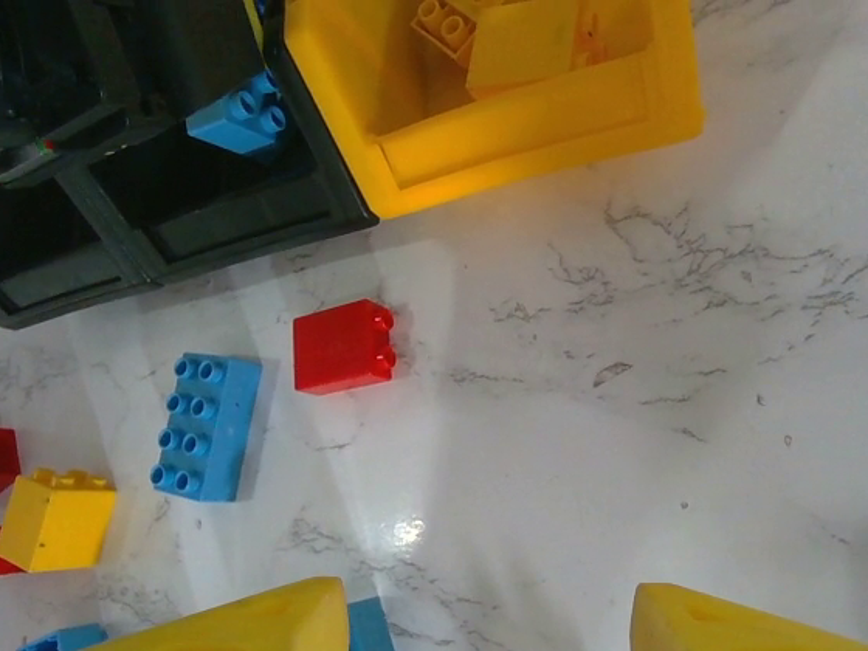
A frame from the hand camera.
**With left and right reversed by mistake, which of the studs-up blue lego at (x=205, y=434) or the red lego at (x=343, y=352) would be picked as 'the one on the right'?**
the studs-up blue lego

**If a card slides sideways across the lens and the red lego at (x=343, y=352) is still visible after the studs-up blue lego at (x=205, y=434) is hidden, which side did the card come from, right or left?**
left

